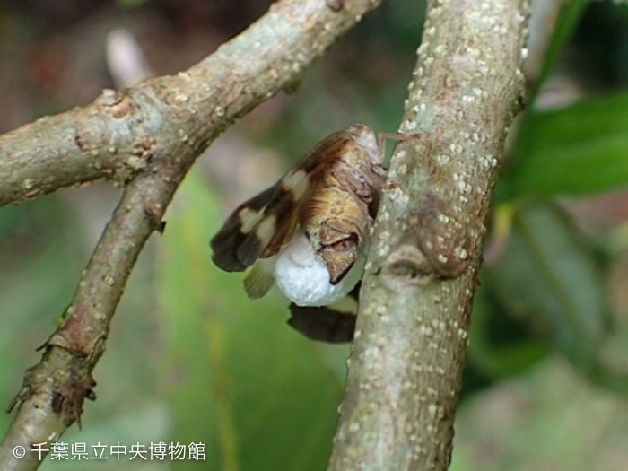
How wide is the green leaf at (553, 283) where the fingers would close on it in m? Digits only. 0.007
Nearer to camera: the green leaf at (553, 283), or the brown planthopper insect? brown planthopper insect
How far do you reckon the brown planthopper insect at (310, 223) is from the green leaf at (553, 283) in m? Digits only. 0.027
